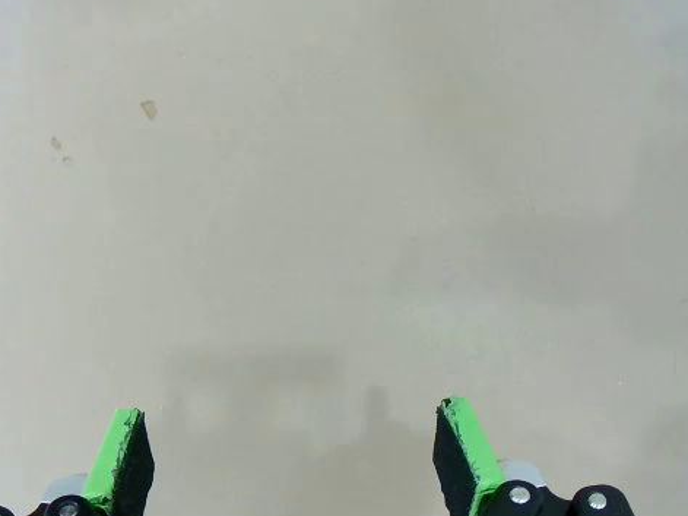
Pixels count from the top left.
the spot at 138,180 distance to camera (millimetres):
270
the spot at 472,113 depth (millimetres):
274
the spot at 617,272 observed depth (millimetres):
262
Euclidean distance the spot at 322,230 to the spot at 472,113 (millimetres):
103
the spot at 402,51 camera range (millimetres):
282
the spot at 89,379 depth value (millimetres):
252
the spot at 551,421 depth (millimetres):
251
